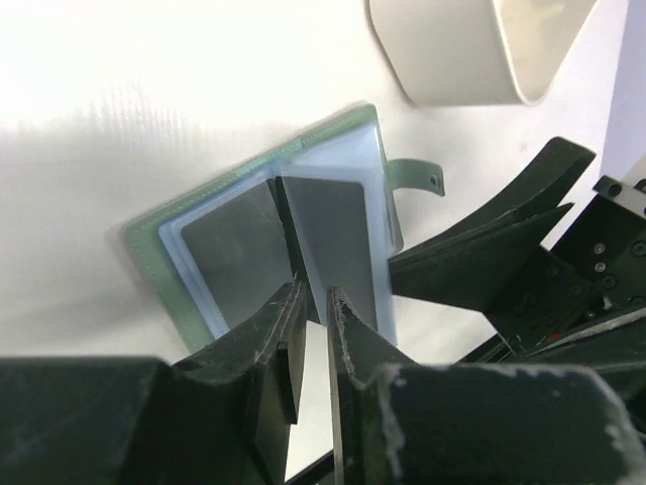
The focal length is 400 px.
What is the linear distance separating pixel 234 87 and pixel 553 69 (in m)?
0.193

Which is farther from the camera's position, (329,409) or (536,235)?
(329,409)

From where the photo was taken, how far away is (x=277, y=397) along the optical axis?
8.8 centimetres

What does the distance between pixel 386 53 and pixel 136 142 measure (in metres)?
0.161

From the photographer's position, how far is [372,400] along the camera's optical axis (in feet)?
0.118

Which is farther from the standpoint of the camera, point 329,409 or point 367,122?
point 329,409

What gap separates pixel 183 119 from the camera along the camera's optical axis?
0.566ft

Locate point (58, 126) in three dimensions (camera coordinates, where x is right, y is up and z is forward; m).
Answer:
(-0.099, 0.044, 0.143)

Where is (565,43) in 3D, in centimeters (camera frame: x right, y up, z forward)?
(15.4, 13.0, 25.1)

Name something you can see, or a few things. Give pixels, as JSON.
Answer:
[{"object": "thin dark credit card", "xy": [333, 243]}]

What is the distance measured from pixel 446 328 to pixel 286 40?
0.925 ft

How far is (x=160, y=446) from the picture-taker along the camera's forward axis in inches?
1.46

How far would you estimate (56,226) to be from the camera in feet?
0.488

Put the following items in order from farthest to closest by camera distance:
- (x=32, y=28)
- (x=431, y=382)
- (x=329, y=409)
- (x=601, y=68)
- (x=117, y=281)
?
(x=601, y=68) → (x=329, y=409) → (x=117, y=281) → (x=32, y=28) → (x=431, y=382)

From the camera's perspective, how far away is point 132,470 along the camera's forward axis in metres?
0.032

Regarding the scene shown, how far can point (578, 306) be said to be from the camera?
0.183 meters

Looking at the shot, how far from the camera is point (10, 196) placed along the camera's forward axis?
5.44 inches

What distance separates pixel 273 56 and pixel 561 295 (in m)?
0.184
